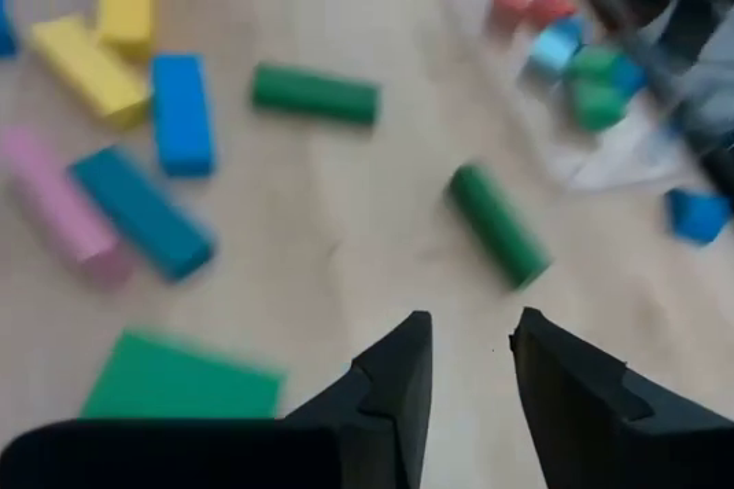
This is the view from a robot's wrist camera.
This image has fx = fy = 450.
(1) From the camera's view, which of left or right makes the statement 'the small blue block seen at <697, 212> lies to the ___ of the green block seen at <168, 382>' untrue?
Solution: left
(2) Towing the small blue block seen at <697, 212> and the green block seen at <168, 382> away from the lens together, is the small blue block seen at <697, 212> the trailing one?
Solution: no
(3) After a 180-degree roll of the camera about its lens axis, is the green block seen at <168, 382> pictured to the right or left of the small blue block seen at <697, 212>?
Solution: right
(4) Which of the small blue block seen at <697, 212> or the green block seen at <168, 382> would a wiper moving downward from the image's top border reach sooner?
Solution: the small blue block
